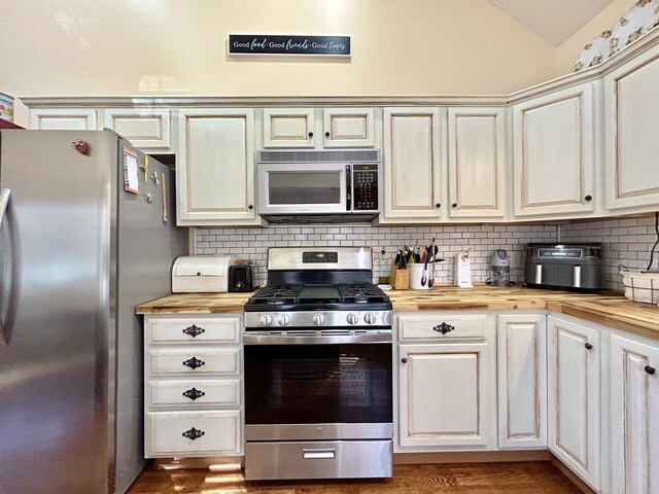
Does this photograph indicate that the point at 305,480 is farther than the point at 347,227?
No

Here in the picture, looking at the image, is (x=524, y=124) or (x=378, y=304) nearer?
(x=378, y=304)

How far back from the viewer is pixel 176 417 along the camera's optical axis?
1691 mm

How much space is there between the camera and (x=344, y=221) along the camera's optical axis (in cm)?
233

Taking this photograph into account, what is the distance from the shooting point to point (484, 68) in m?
2.41

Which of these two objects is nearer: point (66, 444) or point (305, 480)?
point (66, 444)

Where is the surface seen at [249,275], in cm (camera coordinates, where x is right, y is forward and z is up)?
(-53, 213, -19)

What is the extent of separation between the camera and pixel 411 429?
1.72 metres

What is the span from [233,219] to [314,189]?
0.57m

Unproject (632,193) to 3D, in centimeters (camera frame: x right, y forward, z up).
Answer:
(148, 157, 26)

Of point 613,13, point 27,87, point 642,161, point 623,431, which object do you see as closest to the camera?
point 623,431

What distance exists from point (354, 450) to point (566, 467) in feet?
3.72

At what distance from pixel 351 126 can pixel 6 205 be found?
1805mm

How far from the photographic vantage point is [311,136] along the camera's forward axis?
6.79ft

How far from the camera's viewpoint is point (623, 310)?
1411 mm

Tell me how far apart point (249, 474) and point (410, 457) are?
2.93 ft

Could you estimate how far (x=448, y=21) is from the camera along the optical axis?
2408mm

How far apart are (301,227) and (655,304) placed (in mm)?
2001

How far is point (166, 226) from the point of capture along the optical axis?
2.04 metres

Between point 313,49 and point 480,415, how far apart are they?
2638mm

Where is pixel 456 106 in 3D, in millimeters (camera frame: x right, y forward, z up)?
(827, 2084, 914)

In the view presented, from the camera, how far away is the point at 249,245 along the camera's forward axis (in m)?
2.38

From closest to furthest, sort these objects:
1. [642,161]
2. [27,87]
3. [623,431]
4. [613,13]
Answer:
[623,431]
[642,161]
[613,13]
[27,87]
